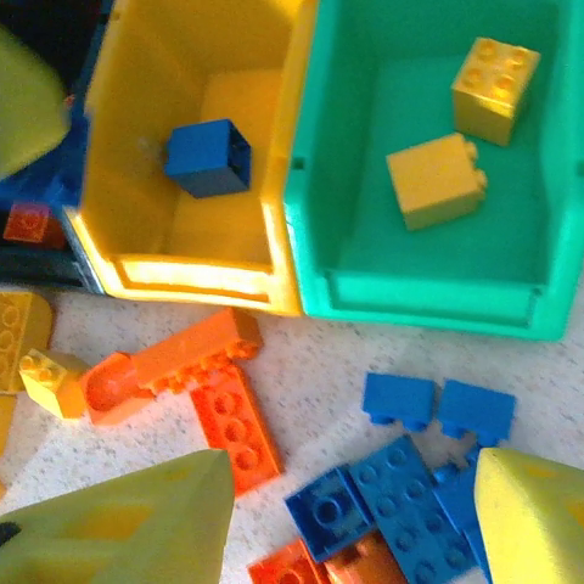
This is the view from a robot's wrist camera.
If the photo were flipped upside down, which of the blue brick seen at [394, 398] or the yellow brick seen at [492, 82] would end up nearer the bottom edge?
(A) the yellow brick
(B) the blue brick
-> (A)
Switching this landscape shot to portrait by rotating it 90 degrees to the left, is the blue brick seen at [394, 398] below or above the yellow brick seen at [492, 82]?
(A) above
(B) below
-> (B)
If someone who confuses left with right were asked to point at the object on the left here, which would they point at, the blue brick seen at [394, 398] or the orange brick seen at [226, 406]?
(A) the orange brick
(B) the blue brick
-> (B)
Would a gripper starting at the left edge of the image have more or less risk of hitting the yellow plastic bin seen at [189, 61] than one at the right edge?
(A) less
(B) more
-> (B)
